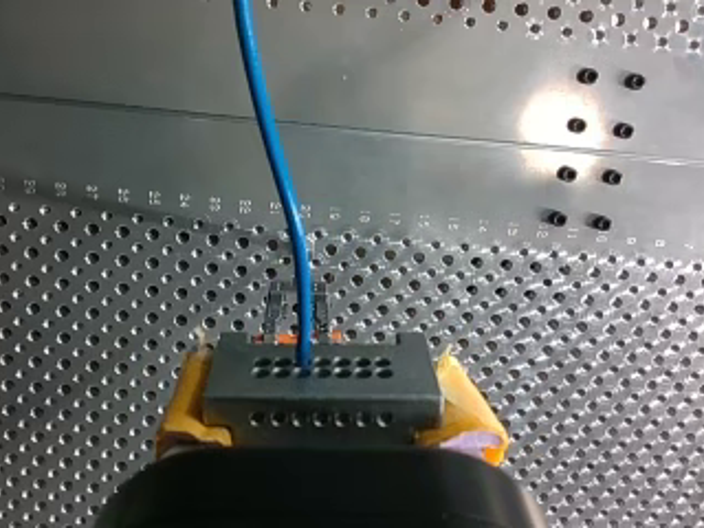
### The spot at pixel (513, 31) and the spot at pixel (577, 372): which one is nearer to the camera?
The spot at pixel (513, 31).

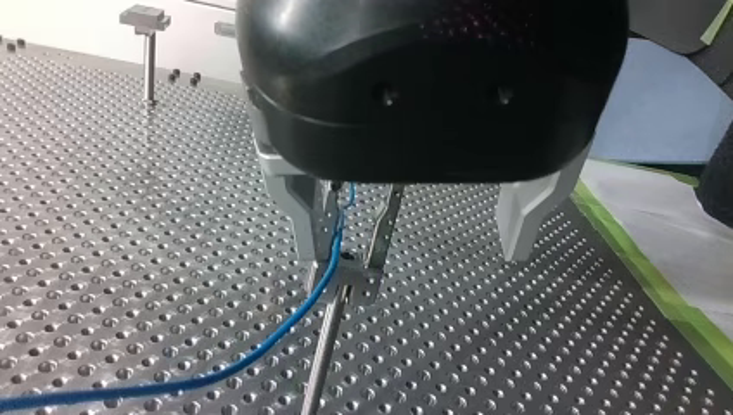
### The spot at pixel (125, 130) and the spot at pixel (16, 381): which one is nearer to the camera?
The spot at pixel (16, 381).

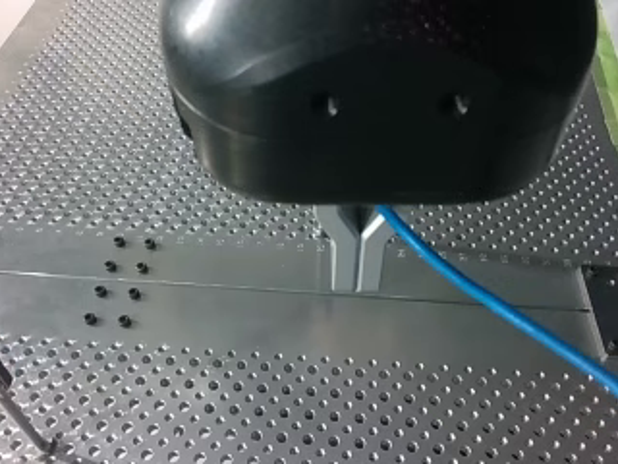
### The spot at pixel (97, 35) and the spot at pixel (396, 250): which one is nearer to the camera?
The spot at pixel (396, 250).

